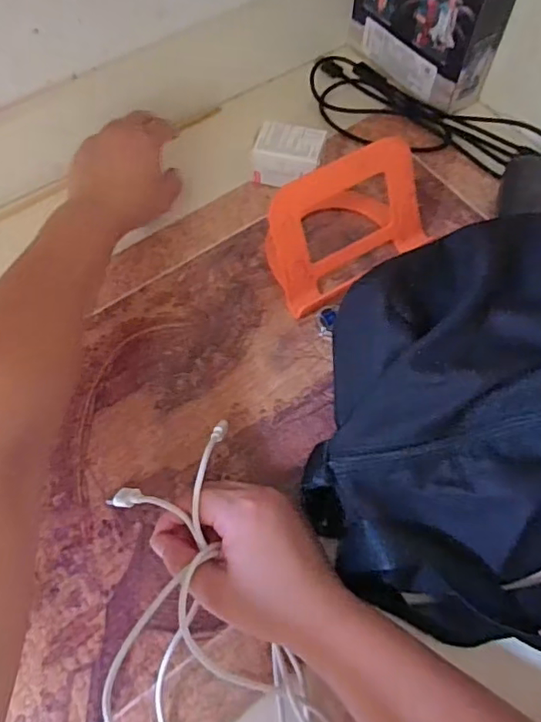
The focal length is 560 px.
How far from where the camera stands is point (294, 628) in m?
0.33

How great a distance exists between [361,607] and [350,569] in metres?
0.03

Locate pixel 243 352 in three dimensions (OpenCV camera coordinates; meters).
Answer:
(-0.022, -0.008, 0.451)

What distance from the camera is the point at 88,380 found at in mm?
441

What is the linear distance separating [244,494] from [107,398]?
0.15 metres

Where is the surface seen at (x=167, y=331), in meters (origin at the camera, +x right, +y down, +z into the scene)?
(-0.085, -0.025, 0.458)

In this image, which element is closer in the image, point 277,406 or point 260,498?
point 260,498

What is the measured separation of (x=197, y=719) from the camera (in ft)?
1.16

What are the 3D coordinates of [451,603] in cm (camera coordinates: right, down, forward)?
(10.9, 14.5, 36.2)

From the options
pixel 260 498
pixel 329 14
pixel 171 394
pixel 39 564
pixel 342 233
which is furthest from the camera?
pixel 329 14

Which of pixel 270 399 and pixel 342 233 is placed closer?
pixel 270 399

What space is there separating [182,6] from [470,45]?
0.852ft

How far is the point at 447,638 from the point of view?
1.193 ft

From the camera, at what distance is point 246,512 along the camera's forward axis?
0.34 metres

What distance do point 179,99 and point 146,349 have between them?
0.27 metres

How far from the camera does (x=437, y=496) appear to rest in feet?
1.16

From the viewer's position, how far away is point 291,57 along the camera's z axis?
0.58 meters

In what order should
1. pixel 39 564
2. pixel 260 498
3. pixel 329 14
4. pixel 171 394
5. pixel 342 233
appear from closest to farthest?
pixel 260 498 < pixel 39 564 < pixel 171 394 < pixel 342 233 < pixel 329 14

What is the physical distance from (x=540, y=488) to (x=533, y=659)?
0.10 metres

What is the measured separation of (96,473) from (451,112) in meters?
0.48

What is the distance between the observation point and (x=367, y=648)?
0.32 metres

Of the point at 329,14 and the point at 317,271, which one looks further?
the point at 329,14

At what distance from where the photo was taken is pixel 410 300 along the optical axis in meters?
0.37
